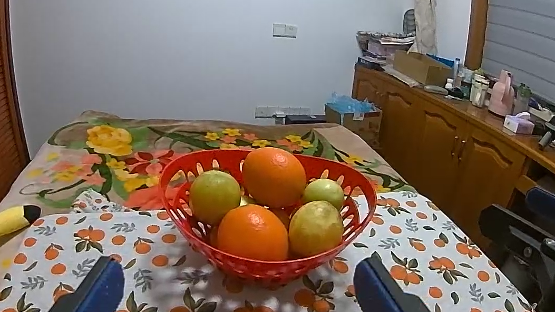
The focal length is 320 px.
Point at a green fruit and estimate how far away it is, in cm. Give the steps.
Position in the image: (320, 189)
Edge pixels: (305, 188), (344, 197)
Size in pixels = sqrt((344 - 305)^2 + (197 - 188)^2) = 40 px
Real size ≈ 4.8 cm
Distance from the camera = focal length * real size / size in pixels = 320 * 4.8 / 40 = 38.4 cm
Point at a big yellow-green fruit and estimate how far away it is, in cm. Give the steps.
Position in the image: (317, 223)
Edge pixels: (289, 233), (342, 222)
Size in pixels = sqrt((342 - 289)^2 + (233 - 222)^2) = 54 px
Real size ≈ 5.8 cm
Distance from the camera = focal length * real size / size in pixels = 320 * 5.8 / 54 = 34.4 cm
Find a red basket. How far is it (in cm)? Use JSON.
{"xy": [270, 273], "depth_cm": 29.4}
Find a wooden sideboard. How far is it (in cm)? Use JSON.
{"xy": [452, 149], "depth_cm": 137.9}
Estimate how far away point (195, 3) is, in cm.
189.4
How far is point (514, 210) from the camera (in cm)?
106.4
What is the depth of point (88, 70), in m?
1.964
